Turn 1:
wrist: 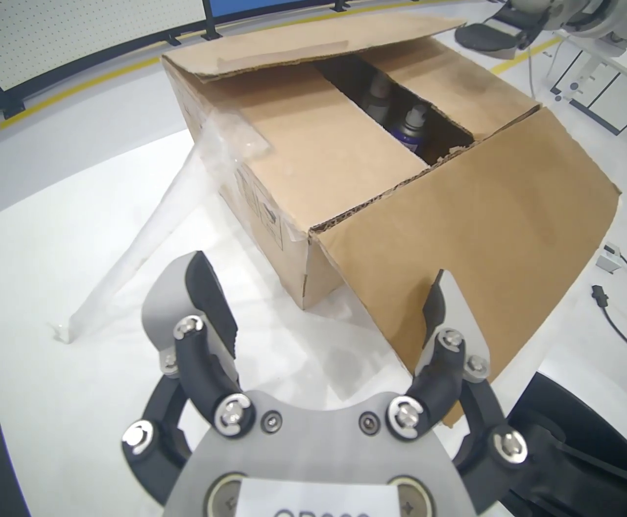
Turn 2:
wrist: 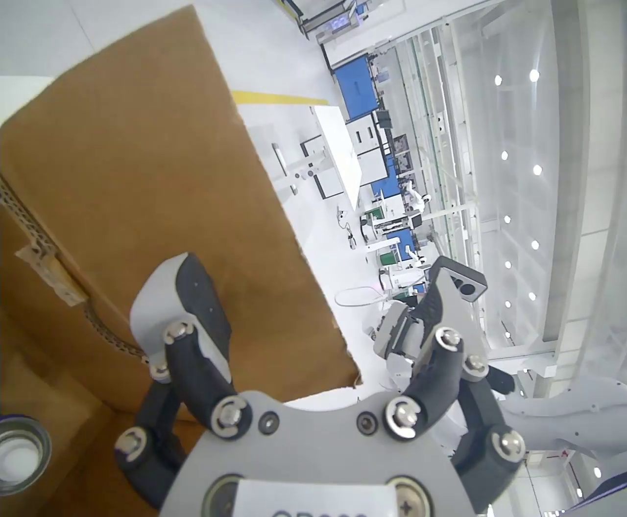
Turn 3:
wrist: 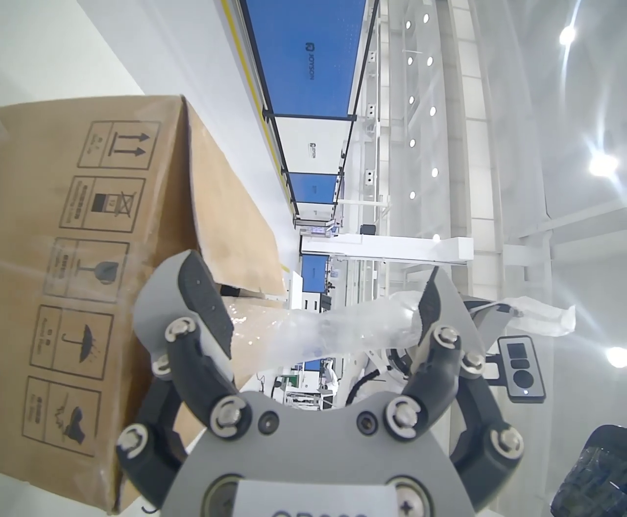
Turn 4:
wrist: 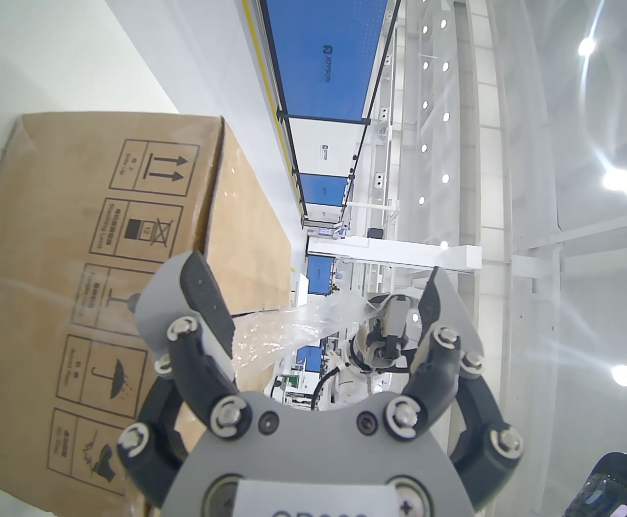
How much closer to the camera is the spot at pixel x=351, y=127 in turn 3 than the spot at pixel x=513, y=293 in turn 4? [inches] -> 76.8 inches
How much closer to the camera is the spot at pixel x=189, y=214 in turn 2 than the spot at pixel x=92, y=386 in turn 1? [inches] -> 3.8 inches
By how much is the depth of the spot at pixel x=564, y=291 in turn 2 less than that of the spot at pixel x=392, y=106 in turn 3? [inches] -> 61.7 inches
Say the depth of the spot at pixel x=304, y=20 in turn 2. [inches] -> 142.9 inches
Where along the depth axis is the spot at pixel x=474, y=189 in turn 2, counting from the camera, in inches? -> 238.9 inches
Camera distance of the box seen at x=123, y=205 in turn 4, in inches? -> 5.0 inches
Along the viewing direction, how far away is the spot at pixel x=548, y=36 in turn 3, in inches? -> 135.6 inches
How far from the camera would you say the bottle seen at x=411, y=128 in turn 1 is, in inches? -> 10.9 inches
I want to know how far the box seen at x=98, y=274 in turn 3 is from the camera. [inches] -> 4.7 inches
